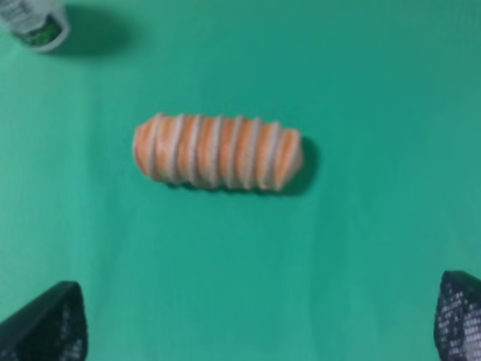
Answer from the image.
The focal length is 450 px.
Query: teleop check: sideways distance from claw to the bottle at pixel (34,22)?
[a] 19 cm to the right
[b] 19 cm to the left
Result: b
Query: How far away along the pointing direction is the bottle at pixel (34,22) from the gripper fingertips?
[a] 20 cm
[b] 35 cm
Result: b
